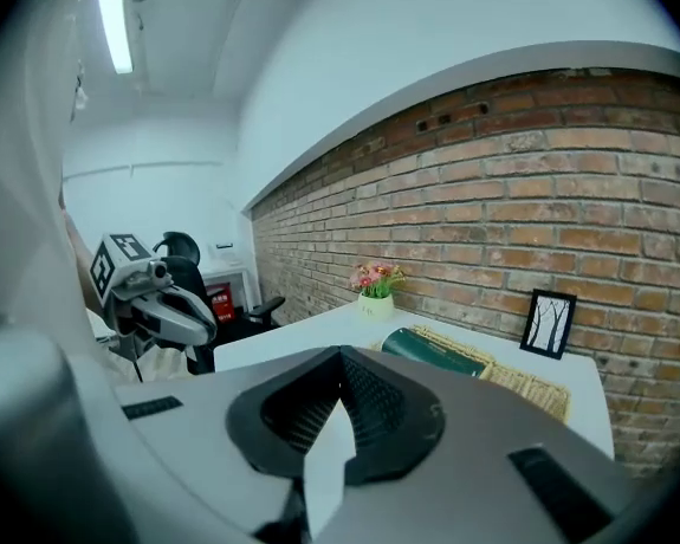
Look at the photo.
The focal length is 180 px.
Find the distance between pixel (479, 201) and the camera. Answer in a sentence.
The estimated depth of pixel (479, 201) from the camera is 38.1 centimeters.
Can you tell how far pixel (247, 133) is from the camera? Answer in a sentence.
Pixel (247, 133) is at a depth of 154.4 centimeters.
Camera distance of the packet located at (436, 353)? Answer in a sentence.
From where the picture was taken, the packet located at (436, 353) is about 25.9 centimeters away.
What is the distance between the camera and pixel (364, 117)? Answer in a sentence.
Seen from the camera, pixel (364, 117) lies at a depth of 48.3 centimeters.
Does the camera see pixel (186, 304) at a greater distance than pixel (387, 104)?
no
